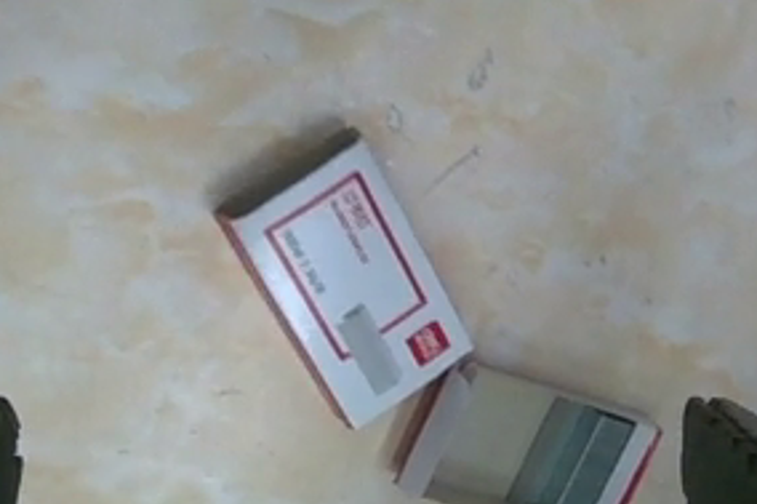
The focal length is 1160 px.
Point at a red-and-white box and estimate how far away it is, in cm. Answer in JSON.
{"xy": [323, 233], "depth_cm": 27.4}
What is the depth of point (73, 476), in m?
0.288
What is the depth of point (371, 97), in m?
0.282
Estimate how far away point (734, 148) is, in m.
0.326
